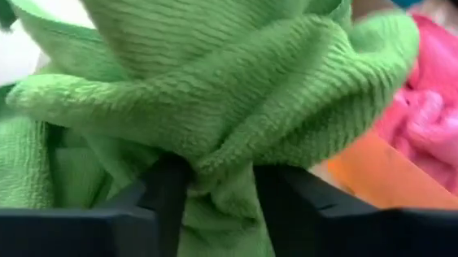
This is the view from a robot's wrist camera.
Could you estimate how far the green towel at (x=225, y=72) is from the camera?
7.6 centimeters
